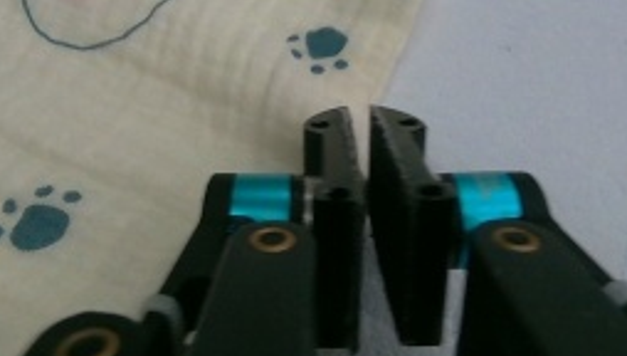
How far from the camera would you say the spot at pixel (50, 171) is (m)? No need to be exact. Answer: Depth: 0.12 m.
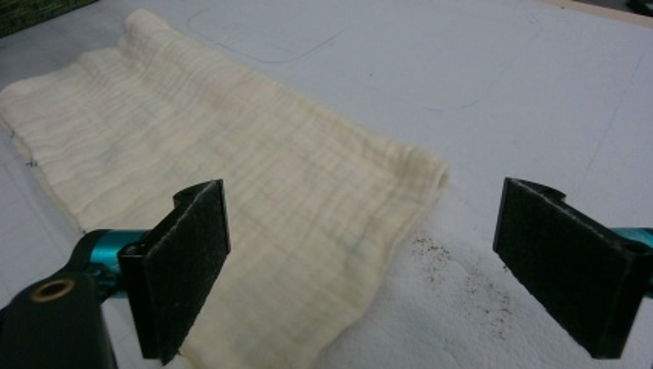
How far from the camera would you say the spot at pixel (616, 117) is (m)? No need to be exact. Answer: Depth: 0.20 m.
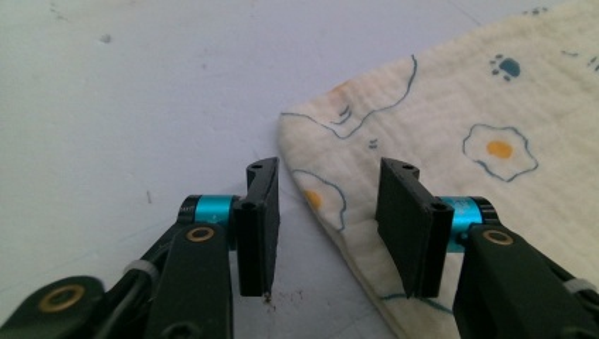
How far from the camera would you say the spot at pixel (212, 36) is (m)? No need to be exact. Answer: Depth: 0.16 m.
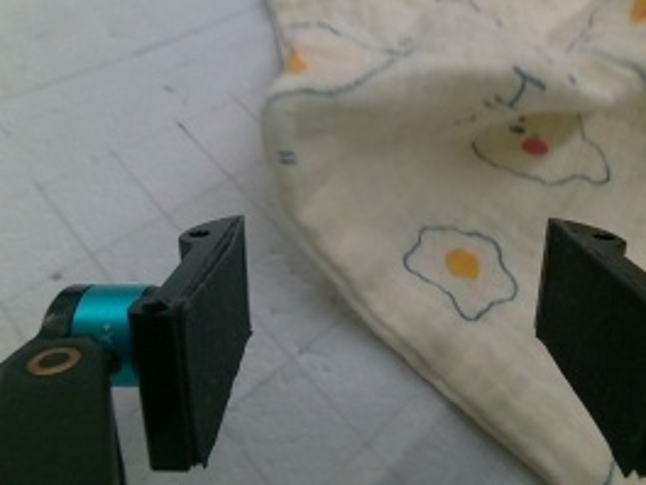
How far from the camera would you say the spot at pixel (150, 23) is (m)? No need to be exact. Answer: Depth: 0.17 m.
